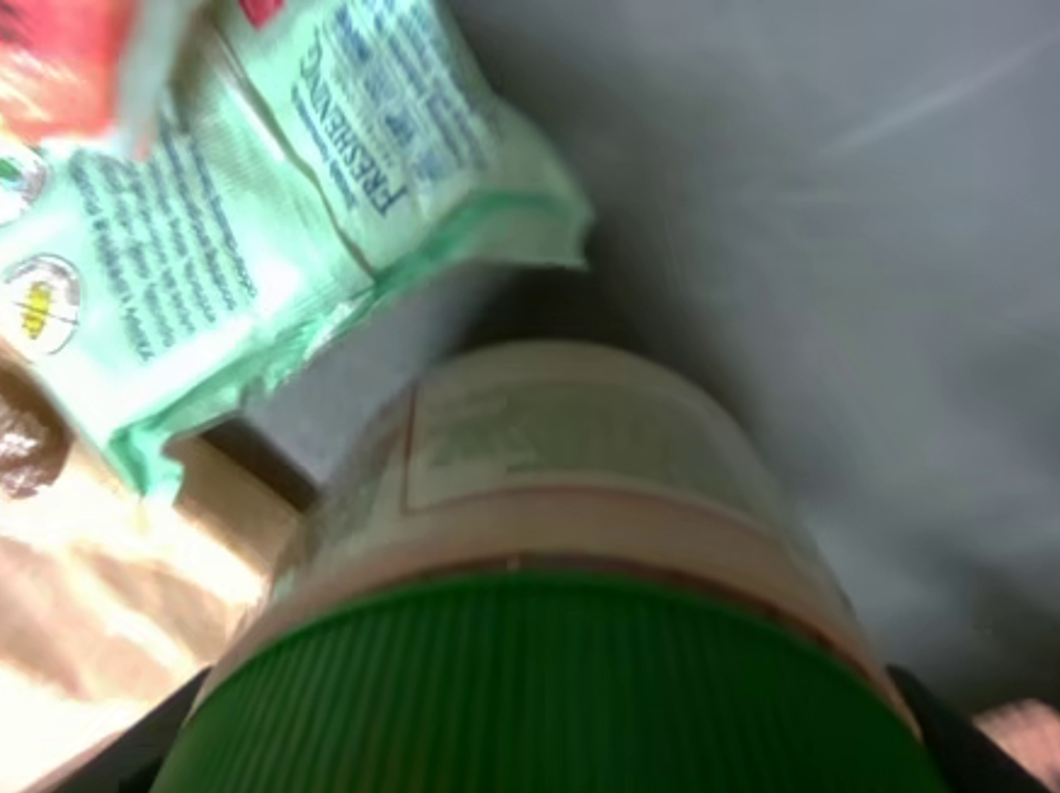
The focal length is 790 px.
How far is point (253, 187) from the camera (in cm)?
9.4
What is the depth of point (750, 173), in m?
0.117
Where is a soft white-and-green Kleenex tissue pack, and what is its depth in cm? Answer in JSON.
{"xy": [343, 173], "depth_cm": 9.2}
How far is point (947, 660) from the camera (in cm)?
14.4
